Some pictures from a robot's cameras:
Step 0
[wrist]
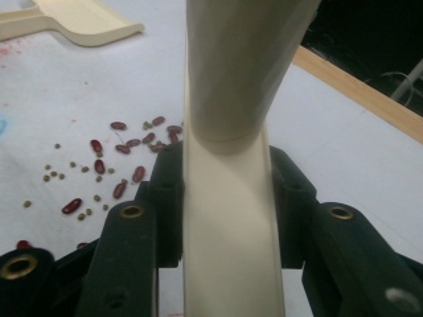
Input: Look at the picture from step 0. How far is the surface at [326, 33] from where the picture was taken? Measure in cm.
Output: 182.5
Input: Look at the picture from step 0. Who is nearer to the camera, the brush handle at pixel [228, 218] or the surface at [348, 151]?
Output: brush handle at pixel [228, 218]
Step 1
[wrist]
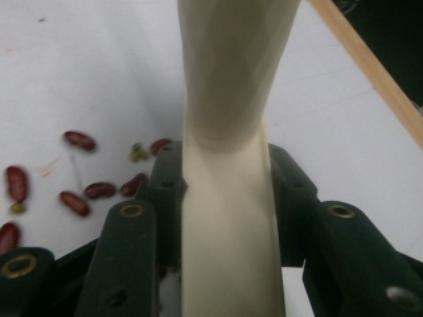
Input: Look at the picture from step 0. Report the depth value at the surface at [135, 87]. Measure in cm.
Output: 33.3
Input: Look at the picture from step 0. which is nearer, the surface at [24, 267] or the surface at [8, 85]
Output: surface at [24, 267]
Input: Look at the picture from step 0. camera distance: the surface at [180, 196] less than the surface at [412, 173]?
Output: Yes
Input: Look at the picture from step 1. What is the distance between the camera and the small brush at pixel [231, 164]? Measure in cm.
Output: 9.3
